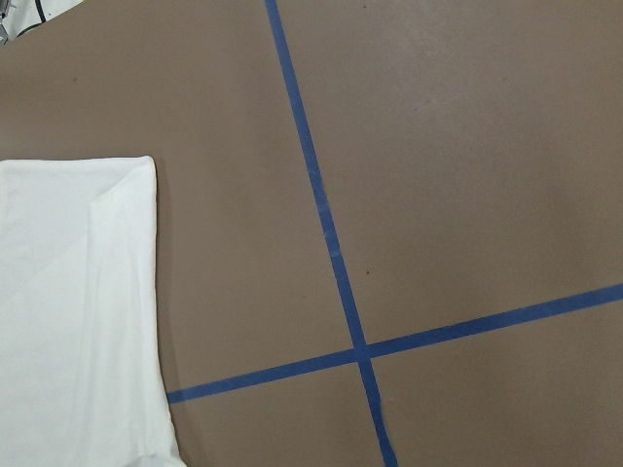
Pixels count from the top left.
closer to camera: the point at x=51, y=355 or the point at x=516, y=111?
=> point at x=516, y=111
How far is the point at x=75, y=131 located from the point at x=125, y=334, in cm?
=> 20.7
From where this photo was taken, how far away is the point at x=496, y=194, in cm?
=> 32.2
How far away does the point at x=206, y=228 sit from the point where this was shot, in cm?
=> 38.9
What's the camera's distance to the point at x=35, y=255, in cm?
=> 44.1
Distance of the point at x=75, y=131 from the lens, in cm?
=> 44.3
What's the distance from my viewpoint to the point at x=125, y=334, in cm?
=> 39.5
